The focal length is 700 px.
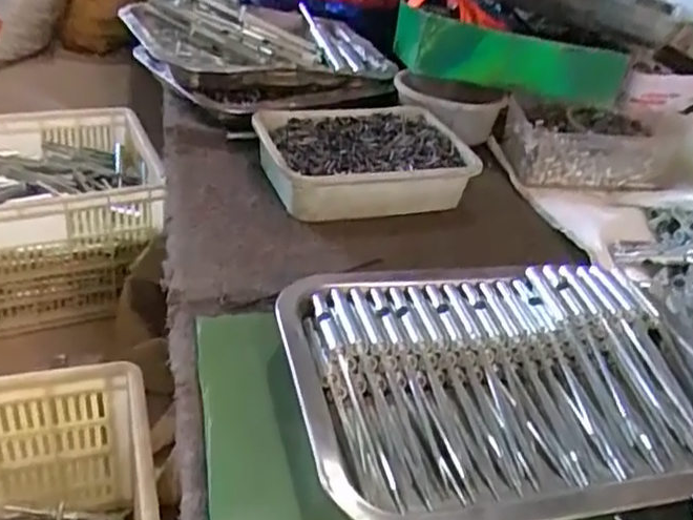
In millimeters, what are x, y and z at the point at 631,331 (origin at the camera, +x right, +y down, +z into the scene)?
(180, 45, 436)

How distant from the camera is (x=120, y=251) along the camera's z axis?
114.8 cm

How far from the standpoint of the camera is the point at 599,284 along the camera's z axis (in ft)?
1.498

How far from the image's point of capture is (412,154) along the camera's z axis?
23.12 inches

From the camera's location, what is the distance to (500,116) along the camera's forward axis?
2.261 feet

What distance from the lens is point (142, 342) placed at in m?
1.135

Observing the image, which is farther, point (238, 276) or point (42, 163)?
point (42, 163)

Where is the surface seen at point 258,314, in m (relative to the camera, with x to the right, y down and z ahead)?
(-0.056, 0.035, 0.446)

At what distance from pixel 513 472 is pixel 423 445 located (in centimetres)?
5.0

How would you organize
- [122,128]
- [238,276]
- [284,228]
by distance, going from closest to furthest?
1. [238,276]
2. [284,228]
3. [122,128]

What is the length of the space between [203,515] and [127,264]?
0.864 metres

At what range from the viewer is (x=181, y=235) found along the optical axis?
19.26 inches

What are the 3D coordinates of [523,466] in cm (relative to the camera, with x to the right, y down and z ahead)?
(9.5, 11.2, 37.5)

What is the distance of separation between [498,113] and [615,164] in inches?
4.82

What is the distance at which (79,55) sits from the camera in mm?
1669

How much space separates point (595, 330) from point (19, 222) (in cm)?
88.8

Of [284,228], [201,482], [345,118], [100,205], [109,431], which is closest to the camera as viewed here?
[201,482]

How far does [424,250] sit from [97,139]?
874 millimetres

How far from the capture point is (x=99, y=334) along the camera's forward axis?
1.186 meters

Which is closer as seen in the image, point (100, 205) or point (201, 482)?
point (201, 482)

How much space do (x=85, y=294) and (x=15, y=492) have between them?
1.245ft

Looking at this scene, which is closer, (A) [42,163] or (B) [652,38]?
(B) [652,38]

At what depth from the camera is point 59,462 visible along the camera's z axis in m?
0.852
